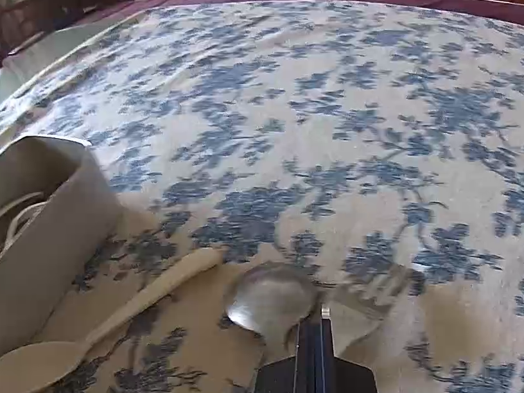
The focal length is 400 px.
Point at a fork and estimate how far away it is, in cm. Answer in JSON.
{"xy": [359, 310], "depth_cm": 18.4}
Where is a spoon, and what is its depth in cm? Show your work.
Pixel: (274, 295)
Edges: (248, 330), (308, 277)
Size in pixels = sqrt((308 - 248)^2 + (330 - 277)^2) = 80 px
Physical size ≈ 3.9 cm
Distance from the camera = focal length * physical size / size in pixels = 400 * 3.9 / 80 = 19.5 cm
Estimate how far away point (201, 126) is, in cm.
31.6
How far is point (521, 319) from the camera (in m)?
0.17
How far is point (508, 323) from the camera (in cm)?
17.2
